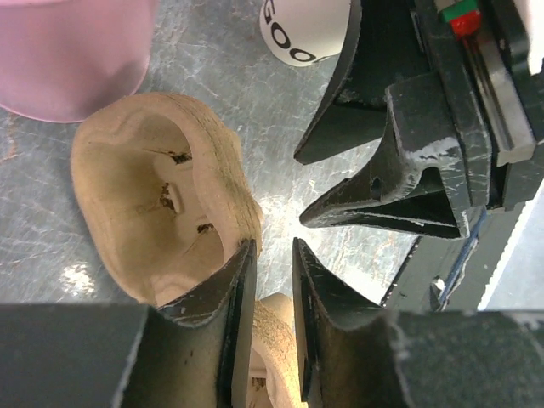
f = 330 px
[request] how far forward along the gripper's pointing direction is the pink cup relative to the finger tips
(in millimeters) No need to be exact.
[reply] That'd be 41 mm.
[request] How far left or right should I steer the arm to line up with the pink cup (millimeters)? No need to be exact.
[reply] Should be 74 mm left.
